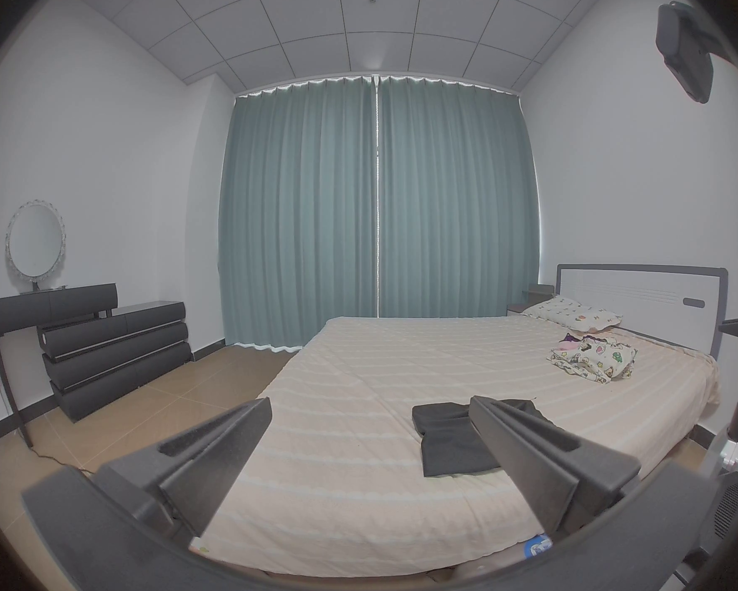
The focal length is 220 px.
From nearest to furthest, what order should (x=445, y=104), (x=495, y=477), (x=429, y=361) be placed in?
(x=495, y=477) < (x=429, y=361) < (x=445, y=104)

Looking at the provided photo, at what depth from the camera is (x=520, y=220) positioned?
185.8 cm

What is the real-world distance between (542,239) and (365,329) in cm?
200.8

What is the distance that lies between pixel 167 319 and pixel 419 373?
192.0 centimetres

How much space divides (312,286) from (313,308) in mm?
213

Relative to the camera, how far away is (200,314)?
1.735 metres

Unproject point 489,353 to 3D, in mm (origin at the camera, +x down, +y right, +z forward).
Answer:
(259, 537, 872)

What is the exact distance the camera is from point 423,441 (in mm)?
377

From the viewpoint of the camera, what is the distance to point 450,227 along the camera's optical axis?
1890mm

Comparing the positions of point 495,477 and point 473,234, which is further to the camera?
point 473,234

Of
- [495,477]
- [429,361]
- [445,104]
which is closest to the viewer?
[495,477]

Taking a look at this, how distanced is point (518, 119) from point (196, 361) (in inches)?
164.14

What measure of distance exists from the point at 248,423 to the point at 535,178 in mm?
2799

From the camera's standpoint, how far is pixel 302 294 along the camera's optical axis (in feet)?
6.642

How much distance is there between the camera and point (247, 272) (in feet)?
6.599

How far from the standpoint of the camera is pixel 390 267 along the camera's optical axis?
1954mm

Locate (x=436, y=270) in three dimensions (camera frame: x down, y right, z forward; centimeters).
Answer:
(-23.2, 62.3, 194.3)

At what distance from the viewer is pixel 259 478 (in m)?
0.279

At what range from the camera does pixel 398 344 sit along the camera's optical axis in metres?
1.054

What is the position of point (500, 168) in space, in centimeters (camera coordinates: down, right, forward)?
(-128.0, 133.5, 179.0)

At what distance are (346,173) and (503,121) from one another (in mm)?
1829

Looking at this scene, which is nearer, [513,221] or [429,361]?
[429,361]

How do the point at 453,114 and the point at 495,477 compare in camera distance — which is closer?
the point at 495,477
